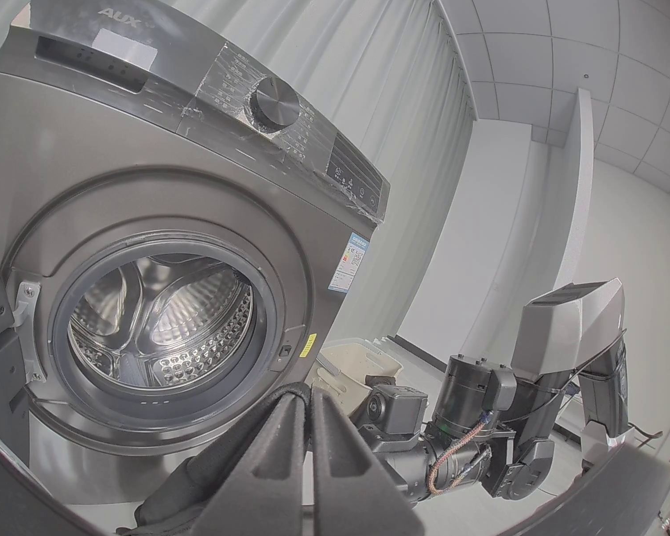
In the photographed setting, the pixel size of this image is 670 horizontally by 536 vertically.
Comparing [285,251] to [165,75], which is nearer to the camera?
[165,75]

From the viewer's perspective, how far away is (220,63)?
164mm

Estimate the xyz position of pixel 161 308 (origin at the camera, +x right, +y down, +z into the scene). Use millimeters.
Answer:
(-415, 100, 457)

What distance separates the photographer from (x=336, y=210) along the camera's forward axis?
356mm

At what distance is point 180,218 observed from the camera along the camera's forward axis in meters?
0.21

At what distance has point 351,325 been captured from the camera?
5.662ft

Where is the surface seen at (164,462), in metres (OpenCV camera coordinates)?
(-0.296, 0.361, 0.267)

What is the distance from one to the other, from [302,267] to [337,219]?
95 millimetres

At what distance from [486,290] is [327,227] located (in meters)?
2.35

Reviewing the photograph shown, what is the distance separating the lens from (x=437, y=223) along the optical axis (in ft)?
7.36

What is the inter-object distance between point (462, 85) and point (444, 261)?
6.268 feet

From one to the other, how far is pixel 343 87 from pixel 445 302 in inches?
83.66

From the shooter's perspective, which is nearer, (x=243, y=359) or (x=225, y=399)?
(x=225, y=399)

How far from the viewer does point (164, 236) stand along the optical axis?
0.646ft

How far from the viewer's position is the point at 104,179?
13.6cm

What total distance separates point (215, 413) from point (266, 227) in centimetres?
32.9

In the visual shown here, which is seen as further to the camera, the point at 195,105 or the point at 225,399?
the point at 225,399

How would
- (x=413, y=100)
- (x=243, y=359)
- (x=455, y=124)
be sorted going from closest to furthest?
(x=243, y=359)
(x=413, y=100)
(x=455, y=124)

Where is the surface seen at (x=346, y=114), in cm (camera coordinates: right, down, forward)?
(7.1, -71.4, 95.5)

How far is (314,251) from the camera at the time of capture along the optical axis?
0.36m

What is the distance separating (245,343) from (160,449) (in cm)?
25.3

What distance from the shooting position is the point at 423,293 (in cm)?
241.5

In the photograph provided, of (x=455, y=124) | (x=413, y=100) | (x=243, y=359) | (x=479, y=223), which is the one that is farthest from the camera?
(x=479, y=223)
